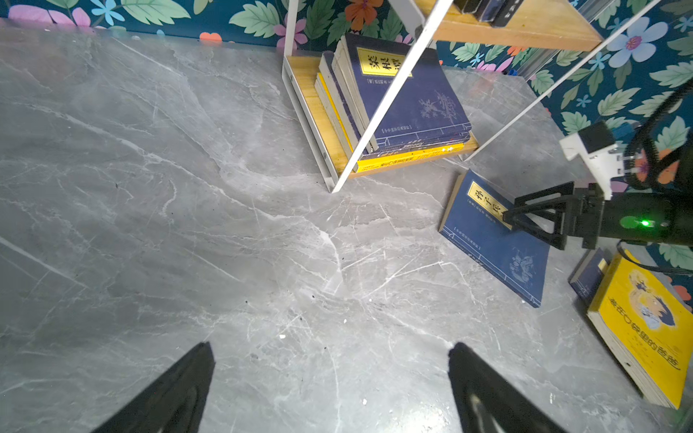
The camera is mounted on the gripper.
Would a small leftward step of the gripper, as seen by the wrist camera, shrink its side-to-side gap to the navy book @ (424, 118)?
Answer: No.
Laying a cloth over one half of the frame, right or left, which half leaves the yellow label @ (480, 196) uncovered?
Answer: Left.
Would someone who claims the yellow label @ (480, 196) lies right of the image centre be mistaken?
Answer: No.
